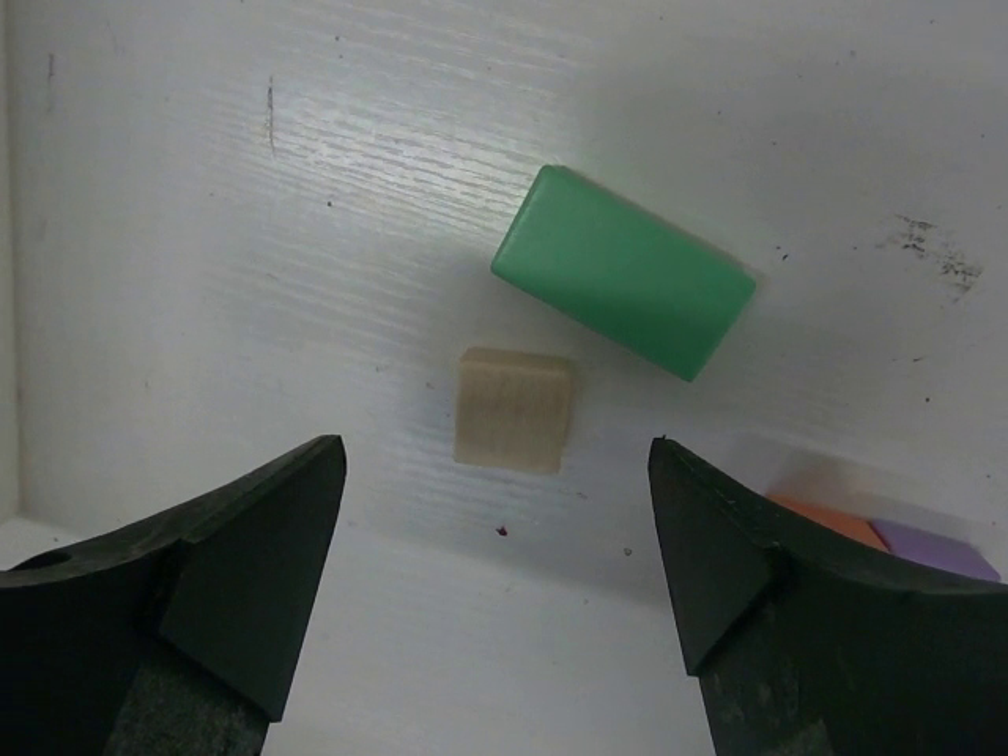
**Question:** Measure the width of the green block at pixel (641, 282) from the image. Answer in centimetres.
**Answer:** 3.0

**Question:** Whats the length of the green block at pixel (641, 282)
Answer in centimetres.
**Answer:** 5.8

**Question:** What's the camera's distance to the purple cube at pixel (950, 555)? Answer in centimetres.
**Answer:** 17.0

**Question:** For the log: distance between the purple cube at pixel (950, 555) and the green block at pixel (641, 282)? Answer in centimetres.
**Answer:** 11.8

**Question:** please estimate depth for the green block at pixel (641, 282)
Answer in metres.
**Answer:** 0.149

